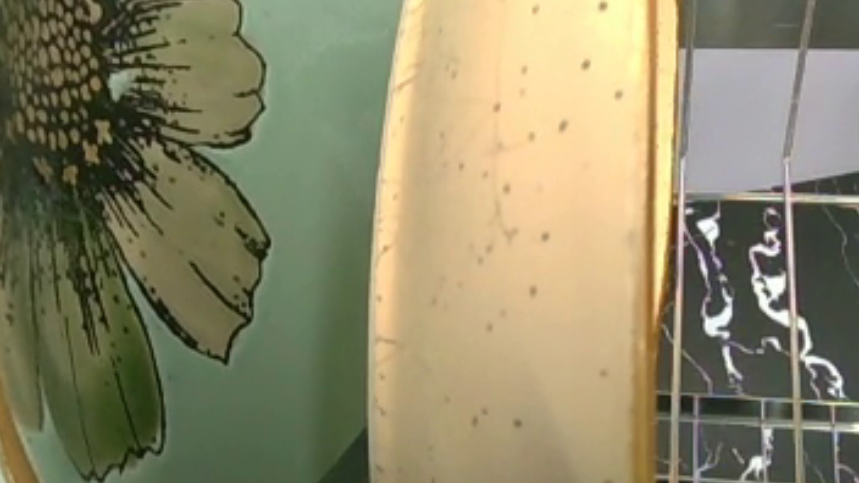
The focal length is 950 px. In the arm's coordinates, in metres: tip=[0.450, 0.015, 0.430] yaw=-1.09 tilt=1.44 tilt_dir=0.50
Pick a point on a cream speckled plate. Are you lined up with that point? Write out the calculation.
Cream speckled plate: at (530, 211)
Where the gripper would land if lowered vertically: (484, 439)
Gap right in the picture ≈ 0.013 m
Gap up in the picture ≈ -0.016 m (as if seen from straight overhead; perspective puts the point's pixel above the landing spot)
Picture right, in the arm's axes = (cos(yaw), sin(yaw)) = (cos(-1.09), sin(-1.09)) = (0.462, -0.887)
Picture up, in the arm's axes = (-sin(yaw), cos(yaw)) = (0.887, 0.462)
Move = gap right × picture right + gap up × picture up = 0.013 × (0.462, -0.887) + (-0.016) × (0.887, 0.462) = (-0.008, -0.019) m
Target = tip + move = (0.450, 0.015) + (-0.008, -0.019) = (0.442, -0.004) m
Length of the move = √((-0.008)² + (-0.019)²) = 0.021 m
Lined up (within 0.02 m)? 0.021 ≥ 0.02, so no
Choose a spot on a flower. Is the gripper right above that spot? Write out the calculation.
Flower: at (128, 137)
Where the gripper would land if lowered vertically: (484, 439)
Gap right in the picture ≈ -0.043 m
Gap up in the picture ≈ 0.024 m
Picture right, in the arm's axes = (cos(yaw), sin(yaw)) = (cos(-1.09), sin(-1.09)) = (0.462, -0.887)
Picture up, in the arm's axes = (-sin(yaw), cos(yaw)) = (0.887, 0.462)
Move = gap right × picture right + gap up × picture up = -0.043 × (0.462, -0.887) + 0.024 × (0.887, 0.462) = (0.001, 0.049) m
Target = tip + move = (0.450, 0.015) + (0.001, 0.049) = (0.451, 0.064) m
Length of the move = √(0.001² + 0.049²) = 0.049 m
Lined up (within 0.02 m)? 0.049 ≥ 0.02, so no
